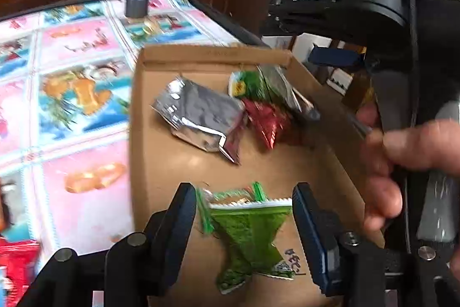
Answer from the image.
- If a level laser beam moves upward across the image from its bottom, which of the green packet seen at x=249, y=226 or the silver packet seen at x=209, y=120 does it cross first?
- The green packet.
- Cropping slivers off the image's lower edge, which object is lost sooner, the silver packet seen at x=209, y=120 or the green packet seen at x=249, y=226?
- The green packet.
